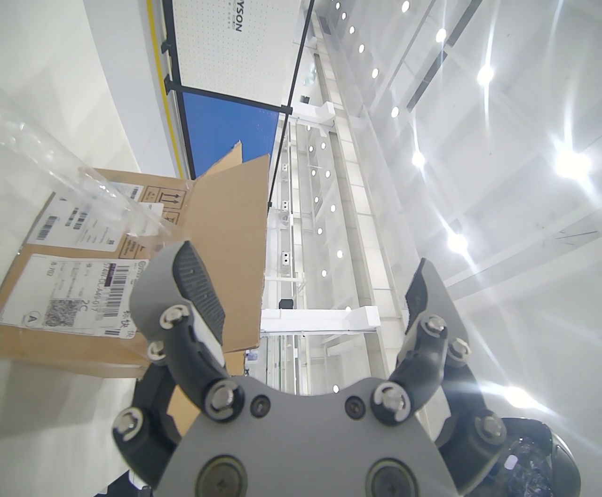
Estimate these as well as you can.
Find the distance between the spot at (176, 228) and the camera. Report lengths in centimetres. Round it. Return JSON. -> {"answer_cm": 24}
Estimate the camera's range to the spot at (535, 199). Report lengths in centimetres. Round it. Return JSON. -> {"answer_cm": 292}
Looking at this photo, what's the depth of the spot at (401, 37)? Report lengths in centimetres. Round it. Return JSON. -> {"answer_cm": 477}
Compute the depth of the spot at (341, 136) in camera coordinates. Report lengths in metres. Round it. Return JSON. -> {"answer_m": 6.43}
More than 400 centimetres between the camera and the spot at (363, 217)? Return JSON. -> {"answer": true}
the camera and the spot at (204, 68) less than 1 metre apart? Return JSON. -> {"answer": false}
